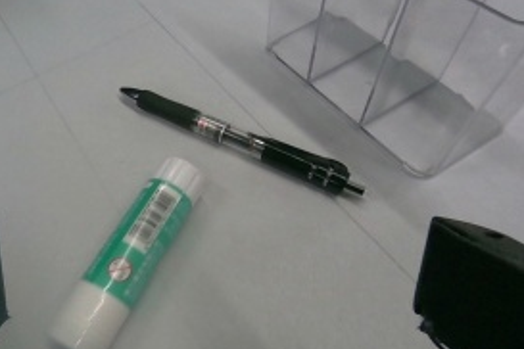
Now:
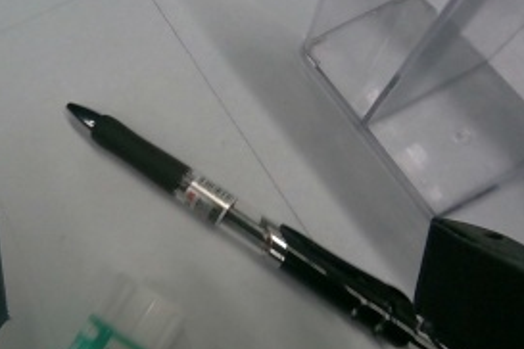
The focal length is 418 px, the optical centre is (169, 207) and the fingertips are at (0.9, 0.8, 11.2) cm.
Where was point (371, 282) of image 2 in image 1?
[317, 157]
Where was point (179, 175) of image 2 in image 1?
[193, 115]
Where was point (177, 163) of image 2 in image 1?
[191, 109]
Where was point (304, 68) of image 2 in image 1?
[268, 58]
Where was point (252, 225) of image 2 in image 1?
[241, 137]
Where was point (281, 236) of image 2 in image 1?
[259, 140]
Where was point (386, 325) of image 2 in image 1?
[329, 178]
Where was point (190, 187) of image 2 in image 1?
[200, 120]
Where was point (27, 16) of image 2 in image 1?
[89, 48]
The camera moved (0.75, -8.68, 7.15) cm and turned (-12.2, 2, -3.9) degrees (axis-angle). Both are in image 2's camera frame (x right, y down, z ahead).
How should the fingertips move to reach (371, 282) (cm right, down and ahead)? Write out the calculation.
Match in image 1: (317, 157)
Lens distortion: small
Corrected for the turn = (317, 157) rotated by (12.2, -2, 3.9) degrees = (314, 75)
Parallax in y = 75 − 282 = -207 px
Pixels from centre = 75 − 207 = -132 px
Depth = (focal length × move down − pixels from centre × move ahead) / parallax = (418 × (-8.68) − (-132) × 7.15) / (-207) = (-3628.24 − (-943.8)) / (-207) = -2684.44 / (-207) = 13.0 cm
Right of the camera = (x − centre x) × depth / focal length = (371 − 169) × 13.0 / 418 = 6.3 cm
Down from the camera = (y − centre y) × depth / focal length = (282 − 207) × 13.0 / 418 = 2.3 cm
From the fingertips = (right, down, depth) − fingertips = (6.3, 2.3, 13.0) − (0.9, 0.8, 11.2) = (5.4, 1.5, 1.8) cm
Between the fingers? no
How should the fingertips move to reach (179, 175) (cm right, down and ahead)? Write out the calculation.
Match in image 1: (193, 115)
Lens distortion: small
Corrected for the turn = (193, 115) rotated by (12.2, -2, 3.9) degrees = (189, 17)
Parallax in y = 17 − 175 = -158 px
Pixels from centre = 17 − 207 = -190 px
Depth = (focal length × move down − pixels from centre × move ahead) / parallax = (418 × (-8.68) − (-190) × 7.15) / (-158) = (-3628.24 − (-1358.5)) / (-158) = -2269.74 / (-158) = 14.4 cm
Right of the camera = (x − centre x) × depth / focal length = (179 − 169) × 14.4 / 418 = 0.3 cm
Down from the camera = (y − centre y) × depth / focal length = (175 − 207) × 14.4 / 418 = -1.1 cm
From the fingertips = (right, down, depth) − fingertips = (0.3, -1.1, 14.4) − (0.9, 0.8, 11.2) = (-0.6, -1.9, 3.2) cm
Between the fingers? no
